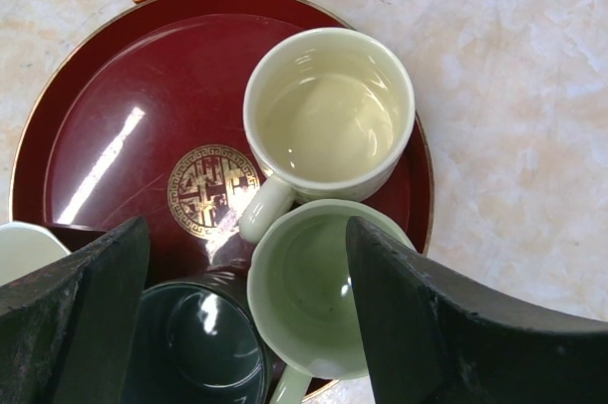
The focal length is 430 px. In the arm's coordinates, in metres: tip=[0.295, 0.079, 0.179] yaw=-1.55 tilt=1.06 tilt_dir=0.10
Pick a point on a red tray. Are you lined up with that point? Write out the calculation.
Red tray: pixel (133, 149)
Going straight down, the gripper lands at: (270, 235)
Error right in the image ≈ -0.118 m
Error up in the image ≈ 0.070 m
Image right, in the arm's axes = (cos(yaw), sin(yaw)) = (cos(-1.55), sin(-1.55)) = (0.021, -1.000)
Image up, in the arm's axes = (-sin(yaw), cos(yaw)) = (1.000, 0.021)
Move = error right × image right + error up × image up = -0.118 × (0.021, -1.000) + 0.070 × (1.000, 0.021) = (0.068, 0.119) m
Target = tip + move = (0.295, 0.079) + (0.068, 0.119) = (0.363, 0.198) m
Distance to move = √(0.068² + 0.119²) = 0.137 m
Lined up (within 0.02 m)? 0.137 ≥ 0.02, so no
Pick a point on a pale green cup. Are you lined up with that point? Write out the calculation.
Pale green cup: pixel (297, 282)
Going straight down, the gripper lands at: (270, 235)
Error right in the image ≈ 0.012 m
Error up in the image ≈ -0.025 m
Image right, in the arm's axes = (cos(yaw), sin(yaw)) = (cos(-1.55), sin(-1.55)) = (0.021, -1.000)
Image up, in the arm's axes = (-sin(yaw), cos(yaw)) = (1.000, 0.021)
Move = error right × image right + error up × image up = 0.012 × (0.021, -1.000) + (-0.025) × (1.000, 0.021) = (-0.025, -0.013) m
Target = tip + move = (0.295, 0.079) + (-0.025, -0.013) = (0.270, 0.066) m
Distance to move = √((-0.025)² + (-0.013)²) = 0.028 m
Lined up (within 0.02 m)? 0.028 ≥ 0.02, so no
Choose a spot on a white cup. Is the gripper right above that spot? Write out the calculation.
White cup: pixel (330, 110)
Going straight down, the gripper lands at: (270, 235)
Error right in the image ≈ 0.036 m
Error up in the image ≈ 0.093 m
Image right, in the arm's axes = (cos(yaw), sin(yaw)) = (cos(-1.55), sin(-1.55)) = (0.021, -1.000)
Image up, in the arm's axes = (-sin(yaw), cos(yaw)) = (1.000, 0.021)
Move = error right × image right + error up × image up = 0.036 × (0.021, -1.000) + 0.093 × (1.000, 0.021) = (0.094, -0.034) m
Target = tip + move = (0.295, 0.079) + (0.094, -0.034) = (0.389, 0.045) m
Distance to move = √(0.094² + (-0.034)²) = 0.100 m
Lined up (within 0.02 m)? 0.100 ≥ 0.02, so no
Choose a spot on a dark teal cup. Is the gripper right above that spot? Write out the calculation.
Dark teal cup: pixel (200, 361)
Going straight down, the gripper lands at: (270, 235)
Error right in the image ≈ -0.057 m
Error up in the image ≈ -0.083 m
Image right, in the arm's axes = (cos(yaw), sin(yaw)) = (cos(-1.55), sin(-1.55)) = (0.021, -1.000)
Image up, in the arm's axes = (-sin(yaw), cos(yaw)) = (1.000, 0.021)
Move = error right × image right + error up × image up = -0.057 × (0.021, -1.000) + (-0.083) × (1.000, 0.021) = (-0.084, 0.055) m
Target = tip + move = (0.295, 0.079) + (-0.084, 0.055) = (0.211, 0.134) m
Distance to move = √((-0.084)² + 0.055²) = 0.100 m
Lined up (within 0.02 m)? 0.100 ≥ 0.02, so no
